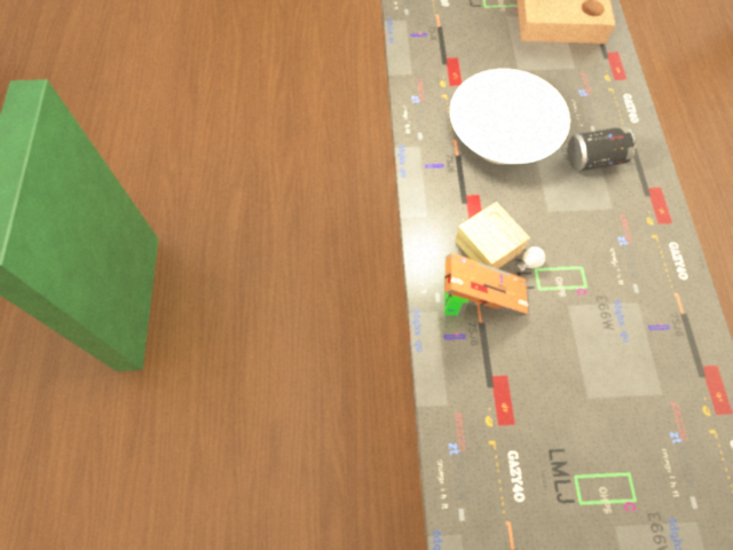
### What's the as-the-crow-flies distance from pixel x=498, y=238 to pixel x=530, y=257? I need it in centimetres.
approximately 7 centimeters

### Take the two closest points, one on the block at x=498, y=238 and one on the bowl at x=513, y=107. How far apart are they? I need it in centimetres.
approximately 8 centimeters

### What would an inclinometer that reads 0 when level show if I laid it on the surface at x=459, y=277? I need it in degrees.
approximately 31°

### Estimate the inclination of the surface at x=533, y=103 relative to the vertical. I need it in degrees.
approximately 35°

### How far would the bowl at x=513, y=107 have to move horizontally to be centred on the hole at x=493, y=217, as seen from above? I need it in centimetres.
approximately 23 centimeters

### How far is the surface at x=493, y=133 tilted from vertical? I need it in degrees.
approximately 90°

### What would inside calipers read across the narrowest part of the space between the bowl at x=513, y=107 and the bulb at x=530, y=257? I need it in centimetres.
approximately 16 centimeters

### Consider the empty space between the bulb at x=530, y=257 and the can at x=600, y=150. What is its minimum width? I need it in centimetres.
approximately 21 centimeters

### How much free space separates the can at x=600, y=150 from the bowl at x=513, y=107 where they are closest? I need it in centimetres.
approximately 3 centimeters

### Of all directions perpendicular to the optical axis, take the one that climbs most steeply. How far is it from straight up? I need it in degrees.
approximately 65°

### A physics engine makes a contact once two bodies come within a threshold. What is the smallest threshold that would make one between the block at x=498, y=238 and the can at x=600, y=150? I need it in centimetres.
approximately 20 centimeters

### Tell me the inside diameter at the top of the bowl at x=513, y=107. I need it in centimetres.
approximately 23 centimeters

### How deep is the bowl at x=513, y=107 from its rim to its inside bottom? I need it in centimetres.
approximately 8 centimeters

